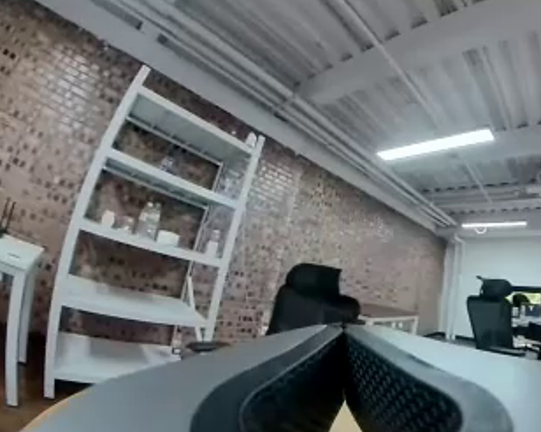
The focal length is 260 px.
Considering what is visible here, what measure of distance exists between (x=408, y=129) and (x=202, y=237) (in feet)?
7.878

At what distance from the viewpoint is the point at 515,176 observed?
104.08 inches

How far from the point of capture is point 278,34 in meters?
1.955

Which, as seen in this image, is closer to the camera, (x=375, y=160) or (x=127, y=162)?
(x=127, y=162)

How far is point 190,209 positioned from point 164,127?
69.7cm

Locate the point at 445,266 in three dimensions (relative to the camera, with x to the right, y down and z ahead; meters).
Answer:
(3.523, 1.142, 4.672)

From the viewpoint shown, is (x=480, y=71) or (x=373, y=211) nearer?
(x=480, y=71)

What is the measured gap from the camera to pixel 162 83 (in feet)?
7.083

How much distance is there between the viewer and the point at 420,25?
136.2cm

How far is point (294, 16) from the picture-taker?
1.722 m

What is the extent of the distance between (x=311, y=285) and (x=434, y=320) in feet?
15.637

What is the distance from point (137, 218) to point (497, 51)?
3029mm

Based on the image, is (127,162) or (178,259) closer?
(127,162)

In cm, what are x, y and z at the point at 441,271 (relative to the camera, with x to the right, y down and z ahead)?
(348.0, 126.3, 474.0)

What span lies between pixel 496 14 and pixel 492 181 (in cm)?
298.1

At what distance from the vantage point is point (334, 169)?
3.101 meters

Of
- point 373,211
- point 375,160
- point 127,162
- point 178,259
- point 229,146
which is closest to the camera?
point 127,162

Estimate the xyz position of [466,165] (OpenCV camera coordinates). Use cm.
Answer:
(233.2, -57.8, 257.3)

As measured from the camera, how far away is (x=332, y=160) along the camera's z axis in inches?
120.92

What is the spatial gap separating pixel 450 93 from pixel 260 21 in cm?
179.1

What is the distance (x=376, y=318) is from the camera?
232.8 centimetres

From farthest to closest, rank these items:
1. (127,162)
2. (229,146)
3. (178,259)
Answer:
1. (178,259)
2. (229,146)
3. (127,162)

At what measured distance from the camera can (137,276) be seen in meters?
2.081
